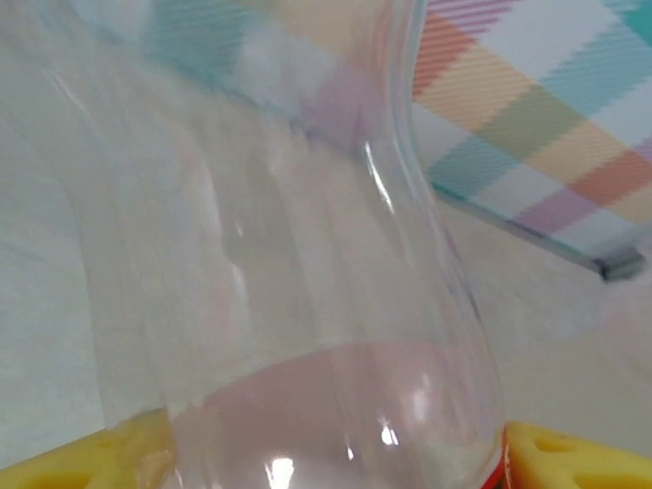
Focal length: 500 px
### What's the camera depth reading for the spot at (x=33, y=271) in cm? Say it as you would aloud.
thirty-three centimetres

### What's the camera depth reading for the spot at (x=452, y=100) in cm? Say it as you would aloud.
fifty-two centimetres

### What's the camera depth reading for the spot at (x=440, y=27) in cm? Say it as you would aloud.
forty-five centimetres

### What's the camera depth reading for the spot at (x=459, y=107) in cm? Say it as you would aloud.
fifty-three centimetres

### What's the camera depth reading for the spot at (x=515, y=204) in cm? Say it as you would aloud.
sixty-eight centimetres

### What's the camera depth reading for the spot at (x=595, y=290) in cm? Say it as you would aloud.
seventy-four centimetres

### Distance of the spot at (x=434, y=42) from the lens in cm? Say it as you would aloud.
forty-six centimetres

